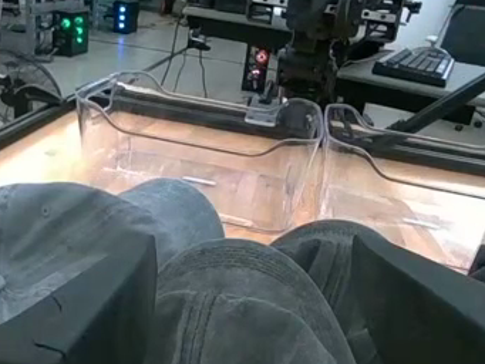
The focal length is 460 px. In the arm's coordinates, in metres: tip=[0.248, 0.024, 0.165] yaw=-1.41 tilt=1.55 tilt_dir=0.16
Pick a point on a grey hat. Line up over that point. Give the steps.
Grey hat: at (27, 233)
Going straight down, the gripper lands: below the picture
Offset right in the picture ≈ -0.122 m
Offset up in the picture ≈ 0.188 m
Picture right, in the arm's axes = (cos(yaw), sin(yaw)) = (cos(-1.41), sin(-1.41)) = (0.160, -0.987)
Picture up, in the arm's axes = (-sin(yaw), cos(yaw)) = (0.987, 0.160)
Move = offset right · picture right + offset up · picture up = -0.122 · (0.160, -0.987) + 0.188 · (0.987, 0.160) = (0.166, 0.150) m
New position = tip + move = (0.248, 0.024) + (0.166, 0.150) = (0.414, 0.174) m
Distance to move = √(0.166² + 0.150²) = 0.224 m
Lined up before moving (within 0.02 m)? 0.224 ≥ 0.02, so no
